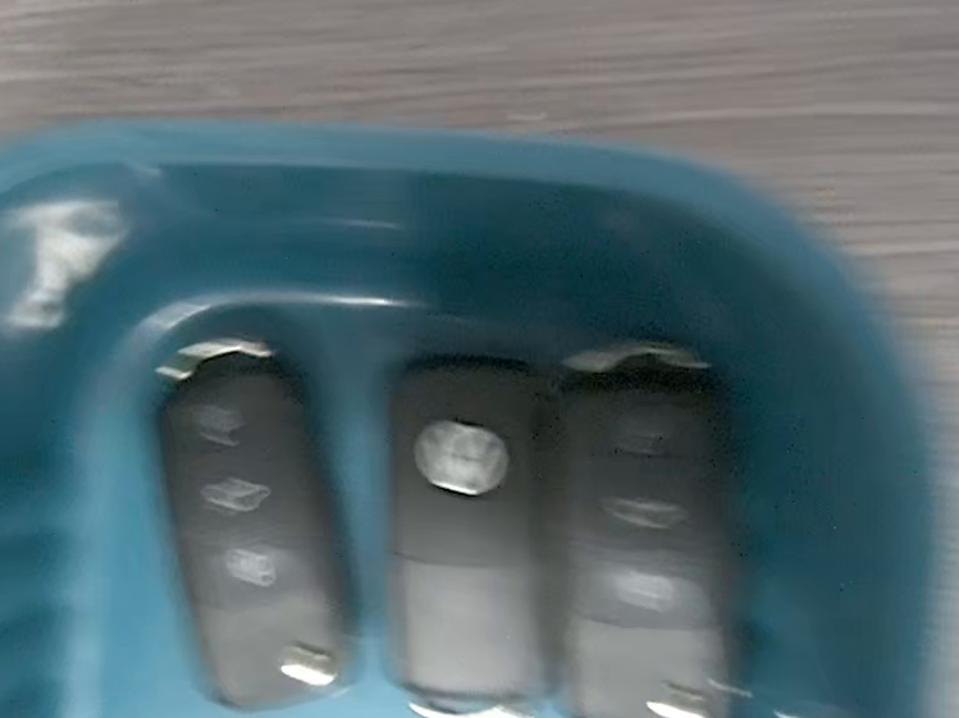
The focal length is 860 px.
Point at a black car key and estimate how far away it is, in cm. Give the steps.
Location: (245, 485)
Edges: (177, 544), (333, 513)
Size in the image = sqrt((333 - 177)^2 + (544 - 513)^2) = 159 px
Physical size ≈ 3.0 cm
Distance = focal length * physical size / size in the image = 860 * 3.0 / 159 = 16.2 cm
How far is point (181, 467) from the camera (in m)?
0.165
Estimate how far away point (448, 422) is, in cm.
16.1
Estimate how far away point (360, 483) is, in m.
0.178
